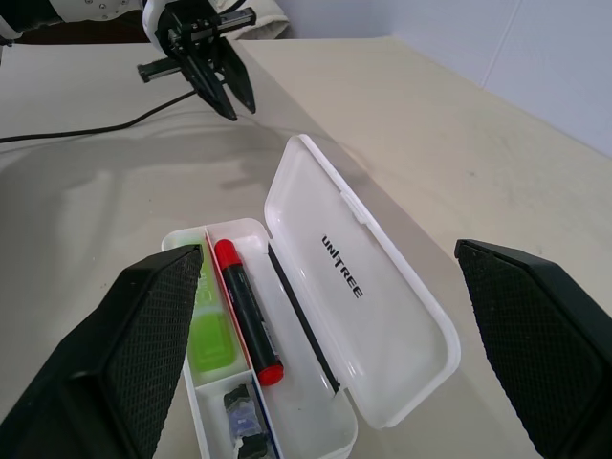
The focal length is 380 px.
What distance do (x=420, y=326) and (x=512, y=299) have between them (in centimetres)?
10.2

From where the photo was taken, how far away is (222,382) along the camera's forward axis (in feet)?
0.77

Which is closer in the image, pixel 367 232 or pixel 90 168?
pixel 367 232

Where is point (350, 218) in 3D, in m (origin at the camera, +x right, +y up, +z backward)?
(0.029, 0.006, -0.221)

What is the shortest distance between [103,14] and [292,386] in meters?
0.35

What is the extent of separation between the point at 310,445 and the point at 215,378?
0.07 meters

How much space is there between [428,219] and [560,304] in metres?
0.36

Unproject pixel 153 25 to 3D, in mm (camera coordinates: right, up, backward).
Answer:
(-125, 172, -314)

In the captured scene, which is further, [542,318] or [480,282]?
[480,282]

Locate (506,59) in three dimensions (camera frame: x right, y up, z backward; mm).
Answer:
(407, 336, -739)

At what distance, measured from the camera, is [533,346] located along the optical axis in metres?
0.07

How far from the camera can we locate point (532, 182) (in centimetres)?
50.1

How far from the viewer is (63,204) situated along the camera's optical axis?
356 mm

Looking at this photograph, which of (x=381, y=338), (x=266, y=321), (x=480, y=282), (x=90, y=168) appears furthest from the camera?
(x=90, y=168)

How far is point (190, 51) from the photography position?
311 mm

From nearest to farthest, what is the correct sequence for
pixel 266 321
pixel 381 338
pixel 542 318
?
pixel 542 318 < pixel 381 338 < pixel 266 321

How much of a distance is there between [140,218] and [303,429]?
0.788 feet

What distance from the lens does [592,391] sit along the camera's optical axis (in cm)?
5.7

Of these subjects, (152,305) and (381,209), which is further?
(381,209)

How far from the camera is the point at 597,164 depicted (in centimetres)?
56.1

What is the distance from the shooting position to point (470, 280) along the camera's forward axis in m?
0.10

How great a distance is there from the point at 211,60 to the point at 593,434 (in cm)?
35.1

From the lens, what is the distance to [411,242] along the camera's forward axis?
1.234ft
